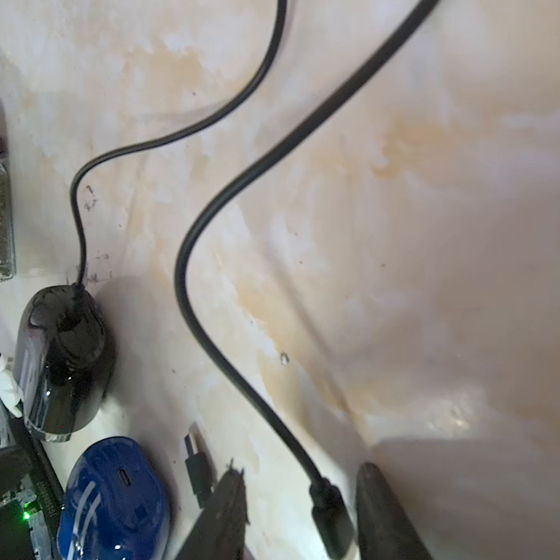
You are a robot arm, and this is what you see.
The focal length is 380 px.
The straight-line distance between the gripper tips and the connector located at (328, 511) is 1 centimeter.
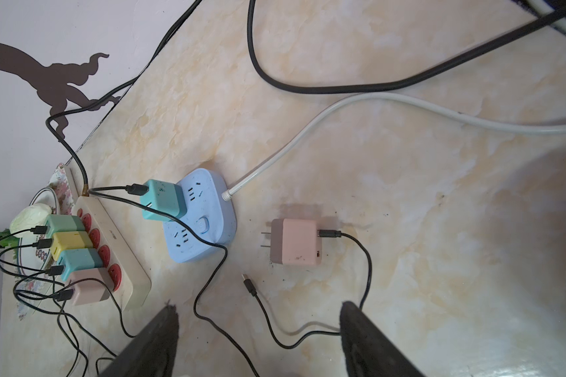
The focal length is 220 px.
The straight-line distance between the gripper tips and the beige power strip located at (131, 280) is 30 centimeters.
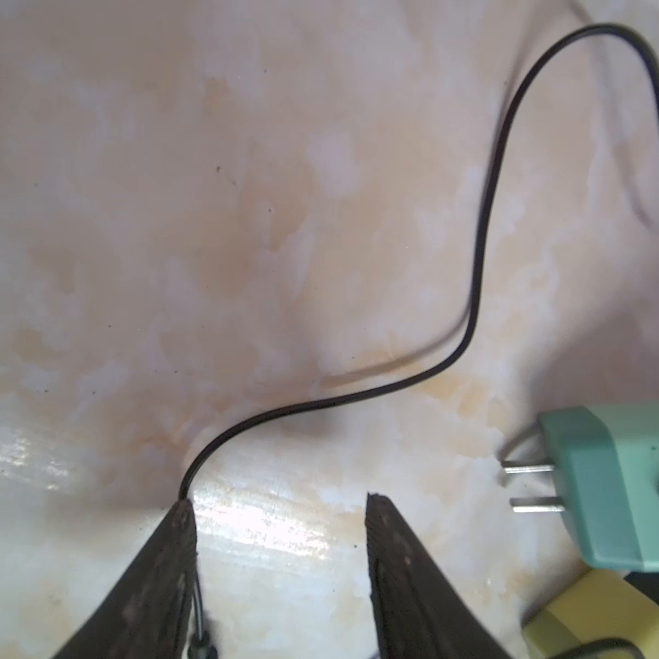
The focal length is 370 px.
The straight-line distance between the gripper tips and the green charger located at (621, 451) is 10 centimeters.
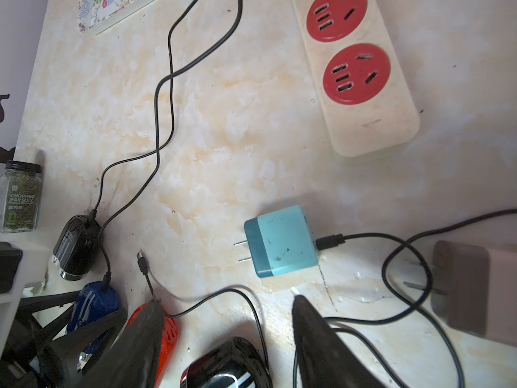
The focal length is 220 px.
The straight-line distance between the gripper tips and the teal charger is 7 centimeters.
